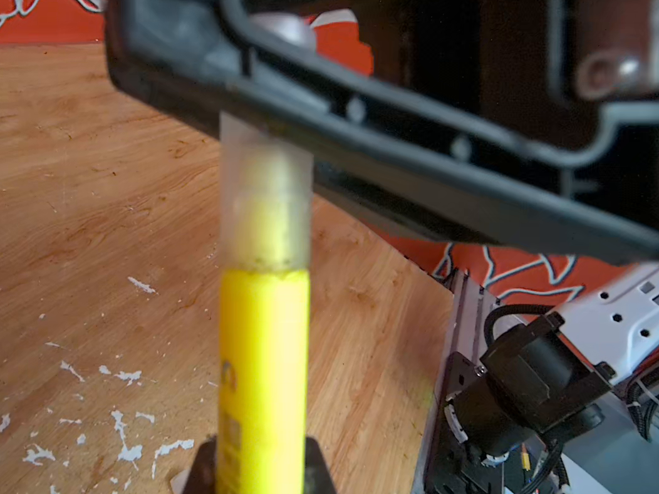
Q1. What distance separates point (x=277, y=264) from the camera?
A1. 65 millimetres

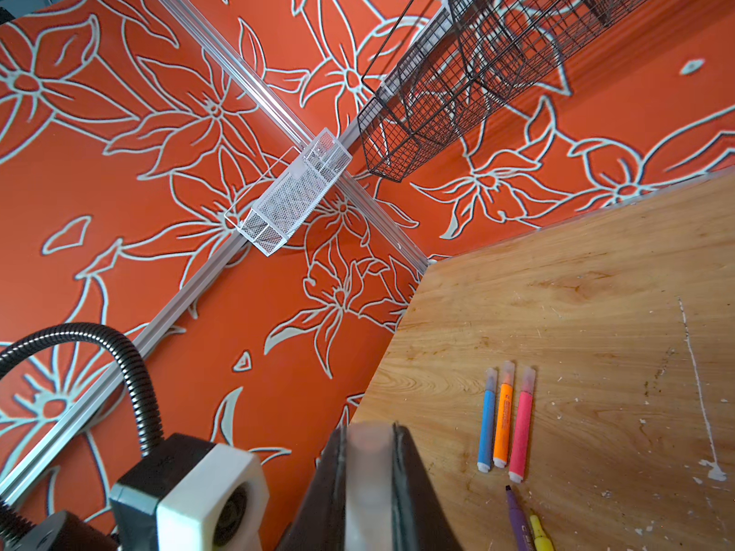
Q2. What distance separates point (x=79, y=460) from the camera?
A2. 501 millimetres

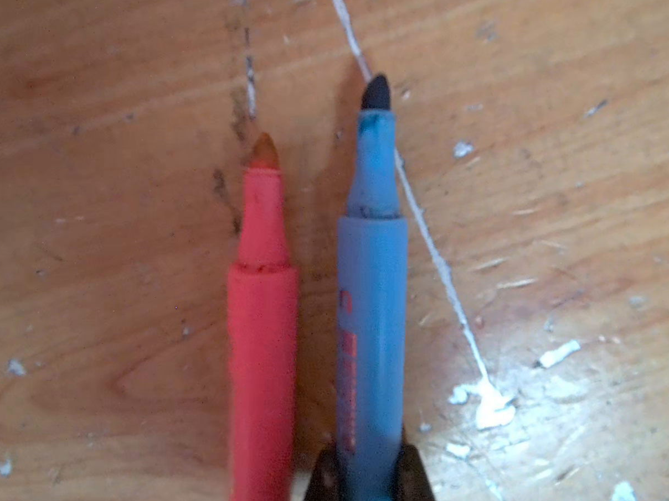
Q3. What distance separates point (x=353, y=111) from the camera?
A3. 82 millimetres

